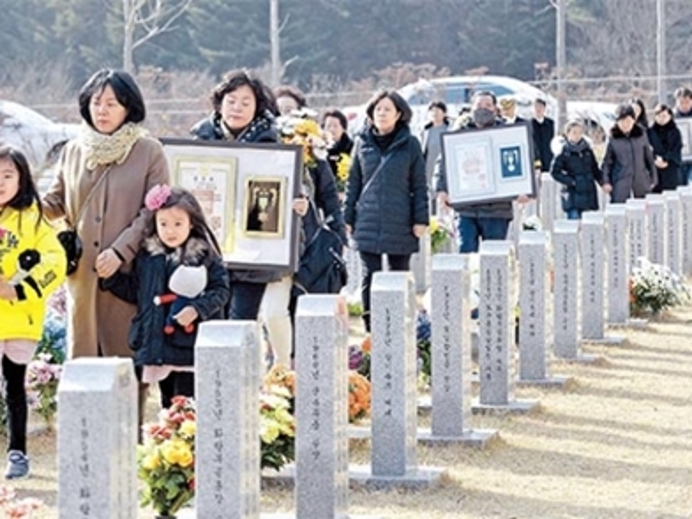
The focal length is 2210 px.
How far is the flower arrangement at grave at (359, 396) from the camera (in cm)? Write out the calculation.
Edges: (353, 371), (353, 421)
Physical size ≈ 28.1 cm
Size in pixels = 421 − 371 = 50 px
Depth = focal length × physical size ÷ size in pixels = 2210 × 28.1 ÷ 50 = 1242.0 cm
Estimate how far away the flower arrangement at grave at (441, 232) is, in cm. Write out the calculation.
Edges: (435, 216), (438, 252)
Physical size ≈ 35.6 cm
Size in pixels = √((438 − 435)² + (252 − 216)²) = 36 px
Depth = focal length × physical size ÷ size in pixels = 2210 × 35.6 ÷ 36 = 2185.4 cm
